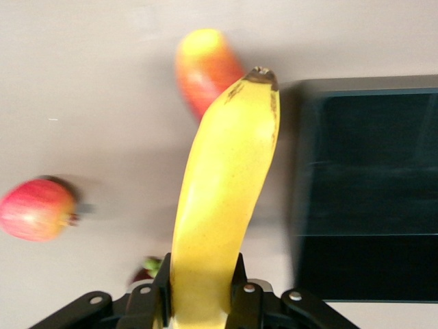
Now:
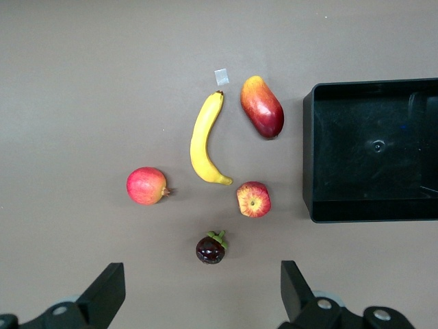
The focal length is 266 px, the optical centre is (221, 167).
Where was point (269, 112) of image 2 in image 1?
hidden
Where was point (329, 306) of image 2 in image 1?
on the gripper
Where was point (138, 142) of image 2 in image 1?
[18, 137]
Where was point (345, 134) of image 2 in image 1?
[365, 139]
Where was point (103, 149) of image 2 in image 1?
out of view
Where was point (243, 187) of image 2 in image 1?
hidden
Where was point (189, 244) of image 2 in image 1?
[126, 266]
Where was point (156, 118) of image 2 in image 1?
[37, 98]
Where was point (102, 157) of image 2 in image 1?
out of view
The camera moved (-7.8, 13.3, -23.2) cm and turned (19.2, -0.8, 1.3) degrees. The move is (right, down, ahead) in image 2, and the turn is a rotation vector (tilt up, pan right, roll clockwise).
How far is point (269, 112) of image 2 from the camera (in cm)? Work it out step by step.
Same point in image 1: hidden, so can't triangulate
Depth: about 48.6 cm
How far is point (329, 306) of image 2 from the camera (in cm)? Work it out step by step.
Same point in image 1: it moves with the camera, so can't triangulate
Depth: about 10.2 cm
